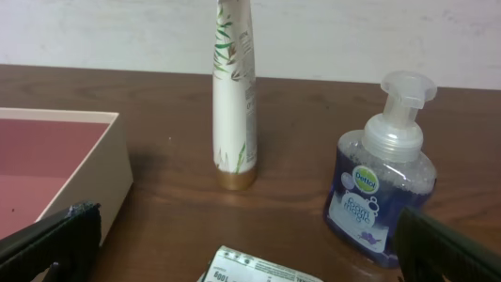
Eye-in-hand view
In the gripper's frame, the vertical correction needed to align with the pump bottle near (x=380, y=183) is 7.0 centimetres down.
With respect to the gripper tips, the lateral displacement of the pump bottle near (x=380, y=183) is 10.2 centimetres right.
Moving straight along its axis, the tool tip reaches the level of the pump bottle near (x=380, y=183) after 11.6 centimetres.
